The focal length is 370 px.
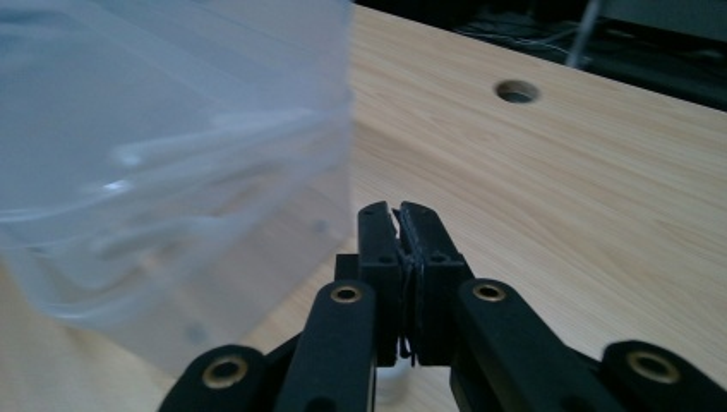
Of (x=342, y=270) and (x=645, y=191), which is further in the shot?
(x=645, y=191)

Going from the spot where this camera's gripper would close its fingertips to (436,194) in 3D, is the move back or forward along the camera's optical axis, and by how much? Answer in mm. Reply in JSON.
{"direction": "forward", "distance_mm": 211}

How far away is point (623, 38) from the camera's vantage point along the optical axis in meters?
1.764

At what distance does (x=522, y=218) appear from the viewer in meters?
0.302

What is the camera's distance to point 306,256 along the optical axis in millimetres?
272

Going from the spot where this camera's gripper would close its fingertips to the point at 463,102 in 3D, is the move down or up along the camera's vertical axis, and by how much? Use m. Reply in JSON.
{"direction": "up", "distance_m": 0.121}

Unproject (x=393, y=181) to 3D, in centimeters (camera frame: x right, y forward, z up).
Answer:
(2.8, 33.8, 2.2)

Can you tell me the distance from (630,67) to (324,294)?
2014 mm

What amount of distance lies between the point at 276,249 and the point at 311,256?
0.034 meters

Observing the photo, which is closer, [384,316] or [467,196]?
[384,316]

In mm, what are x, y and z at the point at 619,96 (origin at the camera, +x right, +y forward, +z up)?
(281, 404, 119)

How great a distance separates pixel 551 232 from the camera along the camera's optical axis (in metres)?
0.291

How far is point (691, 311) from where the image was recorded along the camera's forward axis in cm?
24.4

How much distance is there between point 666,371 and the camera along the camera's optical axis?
53 mm

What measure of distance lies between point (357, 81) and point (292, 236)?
0.872 ft

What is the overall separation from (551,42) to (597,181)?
177.5 centimetres

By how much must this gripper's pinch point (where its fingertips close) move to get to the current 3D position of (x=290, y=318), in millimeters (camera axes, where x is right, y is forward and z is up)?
(-58, 143, -70)

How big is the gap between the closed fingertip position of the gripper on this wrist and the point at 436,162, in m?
0.250

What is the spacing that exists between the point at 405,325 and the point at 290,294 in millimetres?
200

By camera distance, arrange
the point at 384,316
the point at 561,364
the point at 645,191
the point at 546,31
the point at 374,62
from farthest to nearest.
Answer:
1. the point at 546,31
2. the point at 374,62
3. the point at 645,191
4. the point at 384,316
5. the point at 561,364

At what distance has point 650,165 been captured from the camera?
33.3 cm

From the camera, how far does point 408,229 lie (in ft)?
0.316

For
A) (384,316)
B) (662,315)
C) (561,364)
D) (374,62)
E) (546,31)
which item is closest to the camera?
(561,364)

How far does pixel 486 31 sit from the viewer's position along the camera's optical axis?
187.6cm

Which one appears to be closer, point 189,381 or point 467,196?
point 189,381

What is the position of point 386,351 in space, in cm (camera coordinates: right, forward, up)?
(0.5, 7.9, -3.1)

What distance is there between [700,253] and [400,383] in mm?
242
